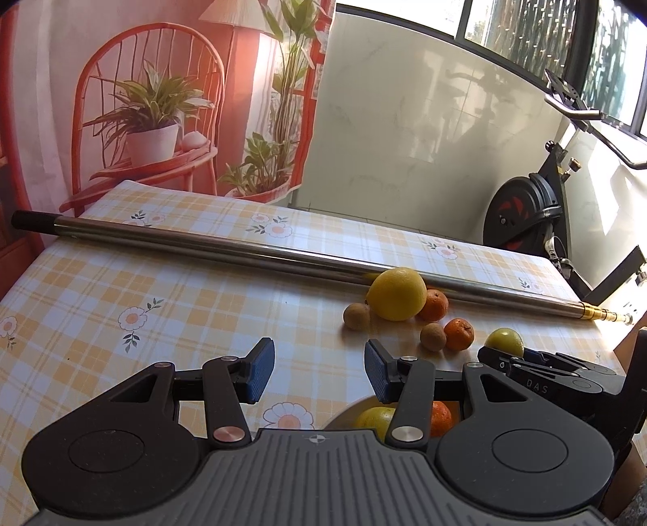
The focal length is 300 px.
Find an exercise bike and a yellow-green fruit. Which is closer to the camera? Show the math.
Exercise bike: pixel (526, 218), depth ≈ 103.9 cm
Yellow-green fruit: pixel (396, 296), depth ≈ 29.5 cm
Depths: 29.5 < 103.9
Closer to the camera: yellow-green fruit
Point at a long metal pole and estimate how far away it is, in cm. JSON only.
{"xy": [205, 247], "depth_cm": 32.8}
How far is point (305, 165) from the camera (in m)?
1.34
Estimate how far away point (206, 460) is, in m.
0.05
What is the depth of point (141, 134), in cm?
53.2
